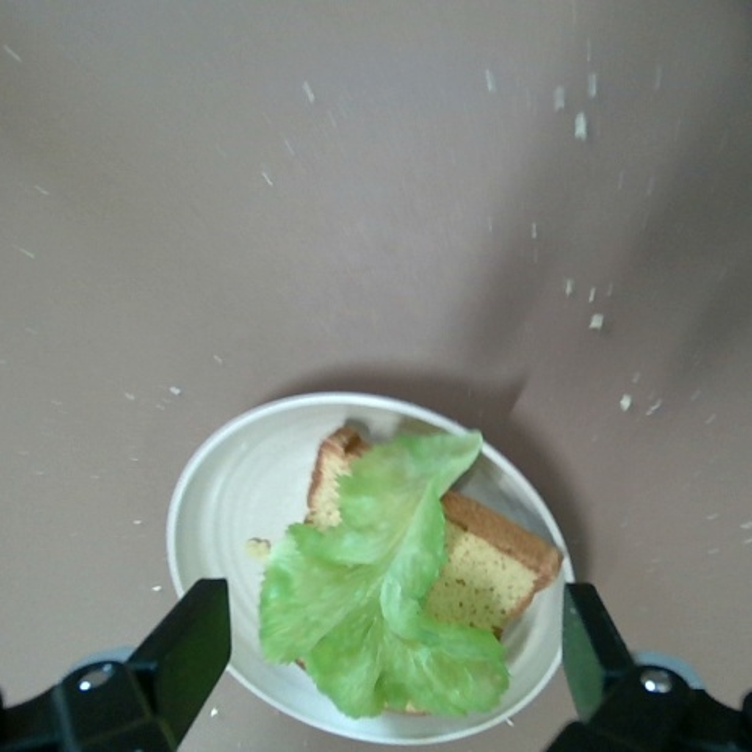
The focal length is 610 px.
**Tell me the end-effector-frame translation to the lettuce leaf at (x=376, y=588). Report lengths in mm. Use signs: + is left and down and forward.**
[15, 35, 80]

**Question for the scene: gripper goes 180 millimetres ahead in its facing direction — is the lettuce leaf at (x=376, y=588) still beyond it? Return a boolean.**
false

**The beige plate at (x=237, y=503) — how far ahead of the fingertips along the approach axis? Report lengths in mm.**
139

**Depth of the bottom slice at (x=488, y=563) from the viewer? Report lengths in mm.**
259

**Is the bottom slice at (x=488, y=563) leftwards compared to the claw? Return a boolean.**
false

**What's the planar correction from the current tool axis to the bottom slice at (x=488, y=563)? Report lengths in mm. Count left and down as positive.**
[-31, 30]

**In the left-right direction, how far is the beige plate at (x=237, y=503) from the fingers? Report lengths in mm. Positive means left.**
91

